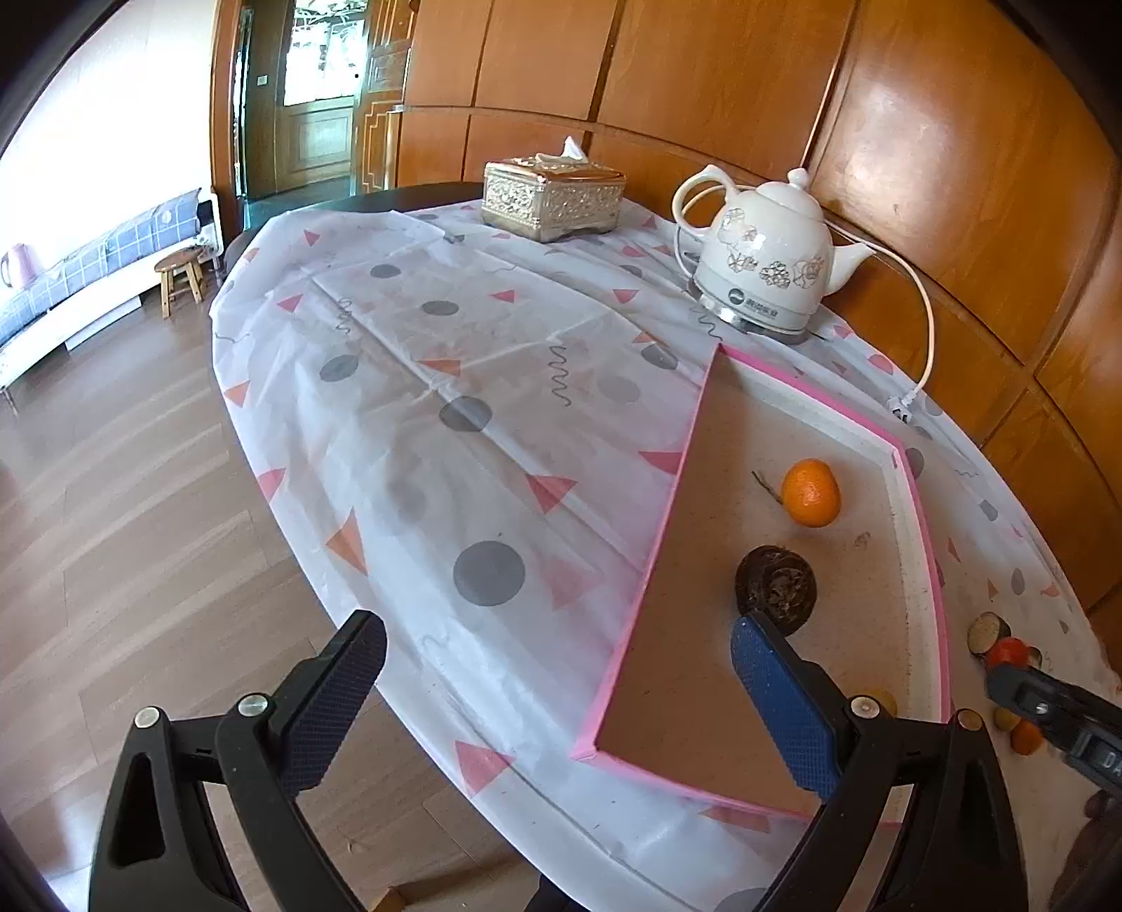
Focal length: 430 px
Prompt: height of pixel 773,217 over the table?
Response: Its height is 5.0 in.

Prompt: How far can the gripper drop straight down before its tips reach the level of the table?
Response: The drop is 1.9 in.

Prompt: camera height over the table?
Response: It's 6.6 in up.

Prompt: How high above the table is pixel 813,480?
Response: Its height is 1.4 in.

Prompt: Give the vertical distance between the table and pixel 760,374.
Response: It's 0.8 in up.

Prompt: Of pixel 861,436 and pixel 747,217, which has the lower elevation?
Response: It's pixel 861,436.

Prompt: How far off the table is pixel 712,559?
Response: Its height is 0.0 in.

